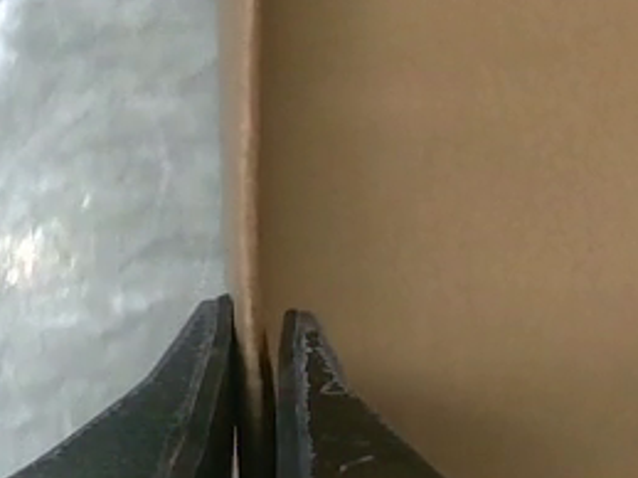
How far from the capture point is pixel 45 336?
18.9 centimetres

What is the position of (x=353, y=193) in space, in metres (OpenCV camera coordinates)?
(0.007, -0.009, 0.200)

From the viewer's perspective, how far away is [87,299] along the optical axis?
0.192 meters

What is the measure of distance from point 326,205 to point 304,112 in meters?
0.020

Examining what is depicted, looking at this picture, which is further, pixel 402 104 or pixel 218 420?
pixel 402 104

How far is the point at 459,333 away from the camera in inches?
7.88

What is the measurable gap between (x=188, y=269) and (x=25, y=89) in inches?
1.95

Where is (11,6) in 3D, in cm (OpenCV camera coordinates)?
(-6.4, -4.8, 19.7)

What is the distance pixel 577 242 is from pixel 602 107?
3.1cm

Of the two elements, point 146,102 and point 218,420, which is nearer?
point 218,420

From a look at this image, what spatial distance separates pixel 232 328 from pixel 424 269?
7.6cm

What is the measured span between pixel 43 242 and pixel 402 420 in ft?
0.264

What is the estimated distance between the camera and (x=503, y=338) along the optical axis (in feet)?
0.661

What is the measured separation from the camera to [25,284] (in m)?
0.190

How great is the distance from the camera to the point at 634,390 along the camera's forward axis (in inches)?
8.08

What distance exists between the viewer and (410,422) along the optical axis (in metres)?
0.197

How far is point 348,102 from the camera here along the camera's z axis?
0.663 ft

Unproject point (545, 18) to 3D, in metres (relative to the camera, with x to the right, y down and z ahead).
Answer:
(0.050, -0.048, 0.211)

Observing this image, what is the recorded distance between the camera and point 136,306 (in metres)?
0.193

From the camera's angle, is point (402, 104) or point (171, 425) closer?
point (171, 425)

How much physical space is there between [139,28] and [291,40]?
3.2cm
